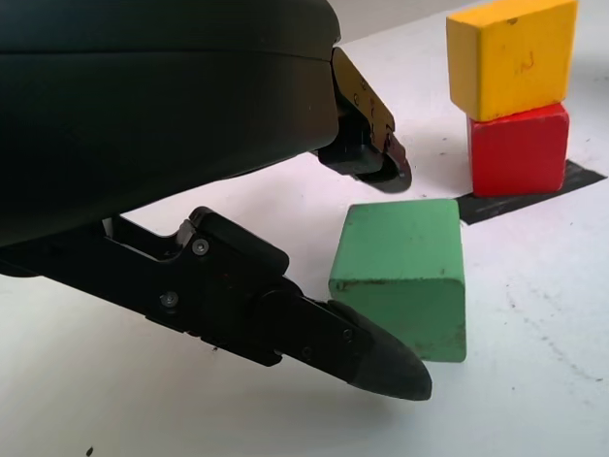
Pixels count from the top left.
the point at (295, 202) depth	28 centimeters
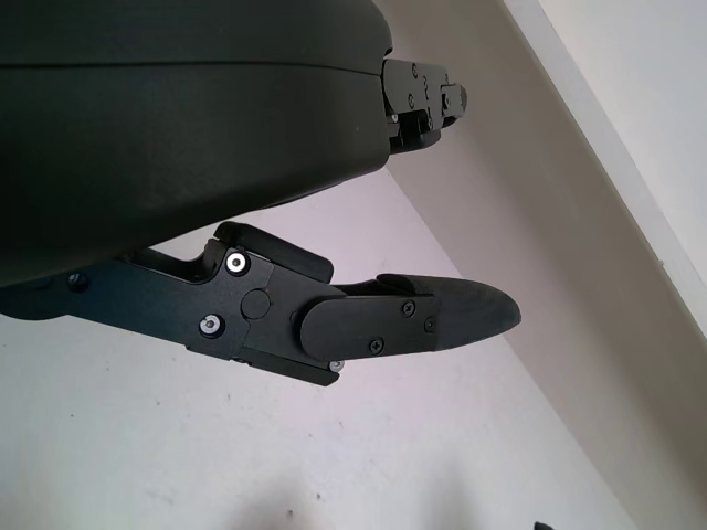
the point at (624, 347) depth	61 centimeters
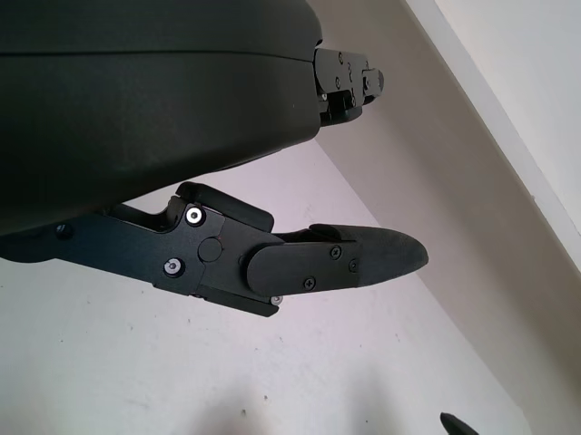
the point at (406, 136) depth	60 centimeters
